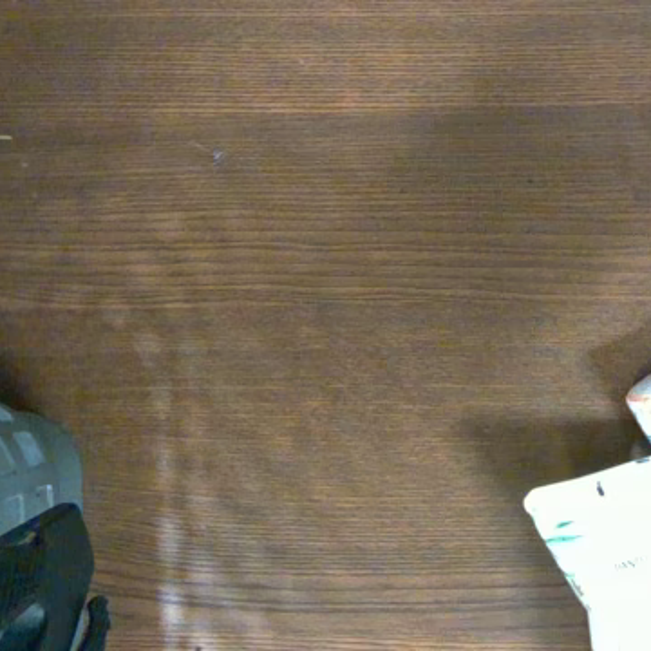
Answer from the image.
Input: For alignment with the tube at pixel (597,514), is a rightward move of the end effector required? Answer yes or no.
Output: yes
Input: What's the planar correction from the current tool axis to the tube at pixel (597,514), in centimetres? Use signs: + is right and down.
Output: (9.5, 12.0)
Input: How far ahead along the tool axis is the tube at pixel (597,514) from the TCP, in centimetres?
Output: 13.0
